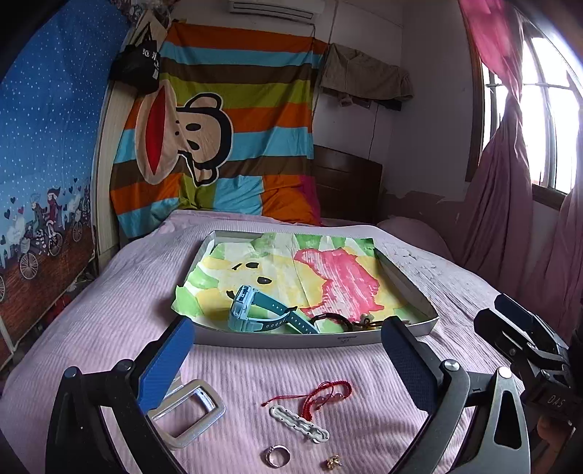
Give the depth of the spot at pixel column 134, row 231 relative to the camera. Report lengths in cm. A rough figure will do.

107 cm

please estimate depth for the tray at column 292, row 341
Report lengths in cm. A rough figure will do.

22 cm

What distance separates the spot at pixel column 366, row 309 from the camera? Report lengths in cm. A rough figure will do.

32 cm

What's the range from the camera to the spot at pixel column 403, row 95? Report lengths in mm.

1312 mm

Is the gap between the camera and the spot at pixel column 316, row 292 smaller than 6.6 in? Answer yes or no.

no

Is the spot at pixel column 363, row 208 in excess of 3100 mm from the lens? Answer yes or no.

no

